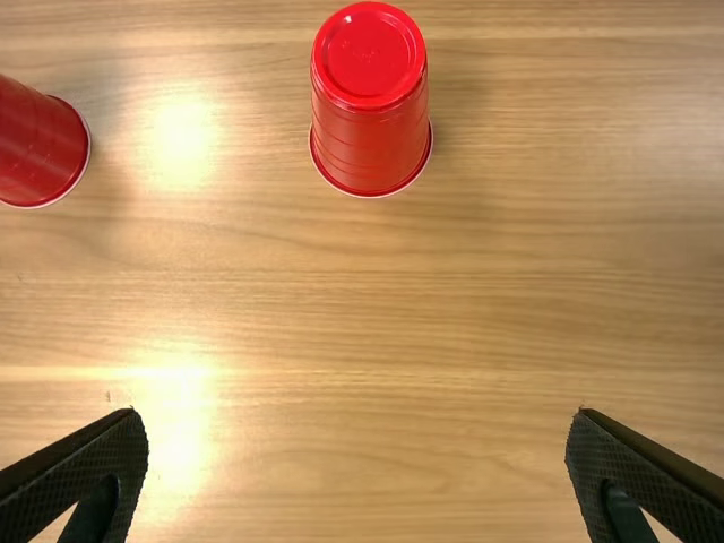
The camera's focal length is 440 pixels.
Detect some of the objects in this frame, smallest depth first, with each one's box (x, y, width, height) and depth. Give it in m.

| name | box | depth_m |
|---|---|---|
| red plastic cup | [310, 2, 122, 195] | 0.254 |
| red plastic cup | [0, 76, 90, 132] | 0.321 |

